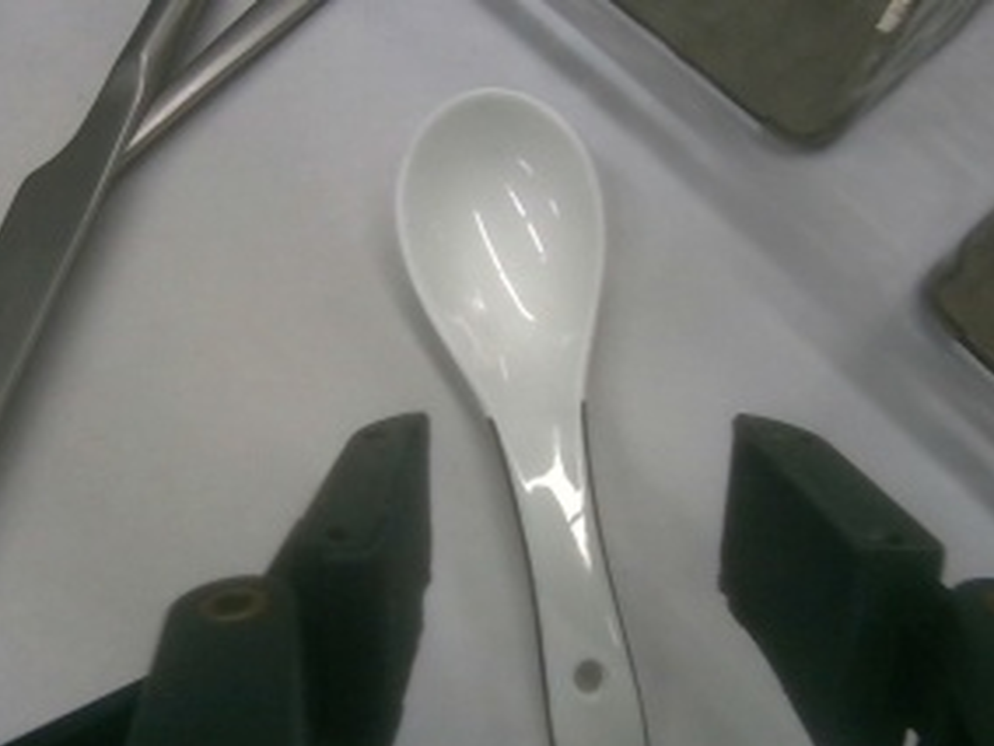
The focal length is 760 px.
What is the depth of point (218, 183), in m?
0.18
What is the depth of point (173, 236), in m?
0.17
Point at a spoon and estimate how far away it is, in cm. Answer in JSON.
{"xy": [498, 180], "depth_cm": 16.9}
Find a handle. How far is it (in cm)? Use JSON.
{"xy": [596, 716], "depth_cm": 14.2}
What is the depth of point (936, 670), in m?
0.07
